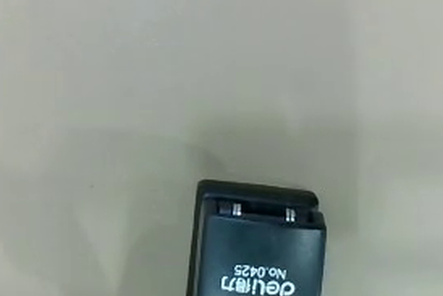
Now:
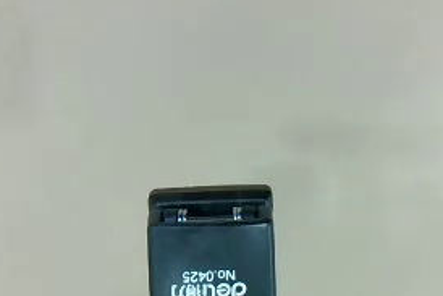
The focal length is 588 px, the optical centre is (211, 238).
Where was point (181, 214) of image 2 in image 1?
moved
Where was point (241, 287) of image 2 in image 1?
moved
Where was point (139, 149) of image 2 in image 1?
[104, 247]
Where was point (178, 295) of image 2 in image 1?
moved
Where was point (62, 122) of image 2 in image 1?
out of view
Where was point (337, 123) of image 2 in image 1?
out of view
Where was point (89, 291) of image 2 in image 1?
out of view
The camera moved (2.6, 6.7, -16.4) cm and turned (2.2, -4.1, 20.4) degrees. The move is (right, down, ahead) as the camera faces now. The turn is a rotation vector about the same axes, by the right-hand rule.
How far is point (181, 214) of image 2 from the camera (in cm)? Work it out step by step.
In image 1: it moved, so can't triangulate
Depth by eye ≈ 12.0 cm
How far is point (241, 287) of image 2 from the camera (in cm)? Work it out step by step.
In image 1: it moved, so can't triangulate
Depth by eye ≈ 11.8 cm
